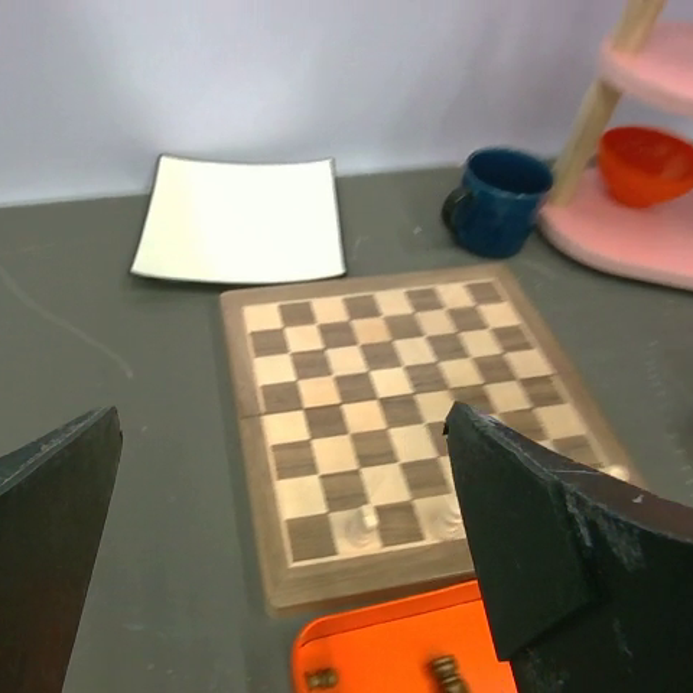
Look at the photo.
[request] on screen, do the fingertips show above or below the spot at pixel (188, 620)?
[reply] Above.
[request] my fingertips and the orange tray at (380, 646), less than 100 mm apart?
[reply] No.
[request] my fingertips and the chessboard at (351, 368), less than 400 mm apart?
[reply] Yes.
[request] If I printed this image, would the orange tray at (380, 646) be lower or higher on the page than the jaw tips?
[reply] Lower.
